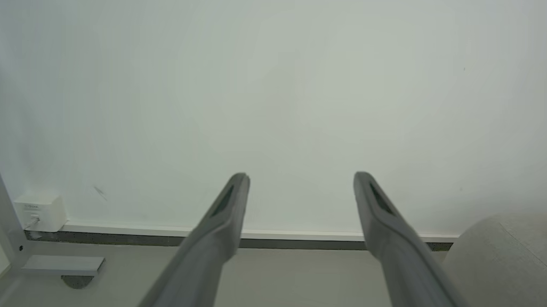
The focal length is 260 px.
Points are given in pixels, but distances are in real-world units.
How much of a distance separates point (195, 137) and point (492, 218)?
2.270ft

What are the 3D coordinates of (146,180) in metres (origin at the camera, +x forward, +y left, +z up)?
(0.673, 0.318, -0.069)

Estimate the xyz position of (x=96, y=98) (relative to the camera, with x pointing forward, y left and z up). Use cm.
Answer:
(58.6, 38.2, 12.0)

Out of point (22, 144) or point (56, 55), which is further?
point (22, 144)

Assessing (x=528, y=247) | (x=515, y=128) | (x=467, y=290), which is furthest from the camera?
(x=515, y=128)

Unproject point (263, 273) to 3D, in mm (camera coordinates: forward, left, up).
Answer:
(707, 26, -331)

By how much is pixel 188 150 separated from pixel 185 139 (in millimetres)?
29

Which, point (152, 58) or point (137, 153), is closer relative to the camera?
point (152, 58)

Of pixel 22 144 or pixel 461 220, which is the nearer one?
pixel 22 144

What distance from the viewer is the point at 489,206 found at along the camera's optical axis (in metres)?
0.765

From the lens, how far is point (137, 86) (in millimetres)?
578

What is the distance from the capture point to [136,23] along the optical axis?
0.529 m

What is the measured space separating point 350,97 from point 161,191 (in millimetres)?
531

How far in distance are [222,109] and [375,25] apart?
1.257 feet

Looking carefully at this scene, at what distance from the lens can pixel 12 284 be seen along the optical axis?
60.1 cm

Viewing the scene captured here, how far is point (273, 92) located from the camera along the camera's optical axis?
59.3 centimetres

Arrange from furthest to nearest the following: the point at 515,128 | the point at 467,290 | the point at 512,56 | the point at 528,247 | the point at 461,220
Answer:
the point at 461,220
the point at 515,128
the point at 512,56
the point at 467,290
the point at 528,247

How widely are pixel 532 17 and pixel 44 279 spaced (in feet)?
4.301

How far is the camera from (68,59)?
552mm

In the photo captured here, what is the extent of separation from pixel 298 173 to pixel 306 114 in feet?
0.531

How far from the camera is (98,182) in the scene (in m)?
0.671

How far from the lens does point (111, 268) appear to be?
674mm

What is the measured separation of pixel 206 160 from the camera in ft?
2.156
